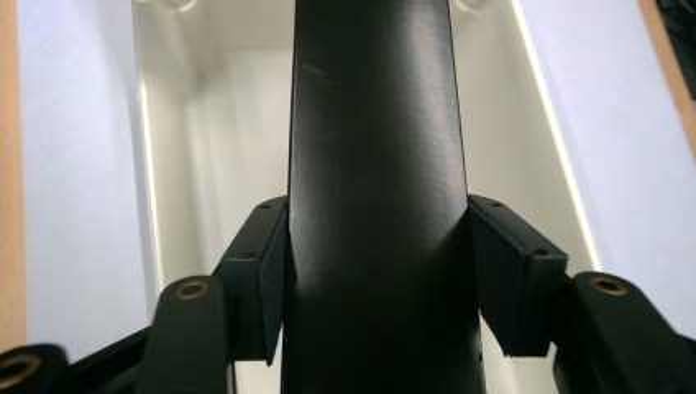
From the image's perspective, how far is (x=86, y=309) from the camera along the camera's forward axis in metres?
0.189

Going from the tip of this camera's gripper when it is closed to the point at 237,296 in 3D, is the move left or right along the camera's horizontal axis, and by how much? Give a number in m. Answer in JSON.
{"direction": "left", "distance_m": 0.030}

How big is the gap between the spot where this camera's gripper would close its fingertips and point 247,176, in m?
0.133

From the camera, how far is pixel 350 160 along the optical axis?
9.2 cm

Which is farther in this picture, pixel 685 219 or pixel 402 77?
pixel 685 219

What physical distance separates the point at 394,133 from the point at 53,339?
0.208m

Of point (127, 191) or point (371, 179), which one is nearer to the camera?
point (371, 179)

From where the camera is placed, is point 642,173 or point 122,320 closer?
point 122,320

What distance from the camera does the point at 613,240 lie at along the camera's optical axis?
11.38 inches

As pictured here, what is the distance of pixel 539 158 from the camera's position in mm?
195

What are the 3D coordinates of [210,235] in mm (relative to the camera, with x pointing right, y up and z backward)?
(-81, -23, -211)

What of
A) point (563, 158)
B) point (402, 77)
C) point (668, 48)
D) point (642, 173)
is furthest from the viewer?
point (668, 48)

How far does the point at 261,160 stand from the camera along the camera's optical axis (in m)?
0.227

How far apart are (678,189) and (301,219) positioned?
0.384m

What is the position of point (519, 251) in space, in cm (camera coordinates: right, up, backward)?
(3.3, -1.1, -6.9)

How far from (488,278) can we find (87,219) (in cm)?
21.1

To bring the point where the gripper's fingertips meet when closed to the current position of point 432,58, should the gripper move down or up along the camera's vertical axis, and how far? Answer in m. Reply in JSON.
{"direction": "up", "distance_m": 0.046}

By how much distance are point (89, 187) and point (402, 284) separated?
0.198 m

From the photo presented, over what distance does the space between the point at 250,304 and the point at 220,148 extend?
173mm

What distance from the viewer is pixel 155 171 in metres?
0.187

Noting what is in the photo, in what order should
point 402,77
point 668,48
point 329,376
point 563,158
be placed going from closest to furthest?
point 329,376 → point 402,77 → point 563,158 → point 668,48

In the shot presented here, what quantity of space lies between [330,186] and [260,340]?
0.039 meters

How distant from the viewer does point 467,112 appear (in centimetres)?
24.7

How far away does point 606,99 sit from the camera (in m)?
0.317

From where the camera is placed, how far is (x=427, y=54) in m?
0.100

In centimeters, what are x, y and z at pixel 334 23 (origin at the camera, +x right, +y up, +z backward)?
(-0.4, 4.9, -10.1)

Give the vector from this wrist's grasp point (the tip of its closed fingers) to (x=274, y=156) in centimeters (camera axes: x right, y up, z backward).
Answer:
(-5.5, 3.2, -11.7)
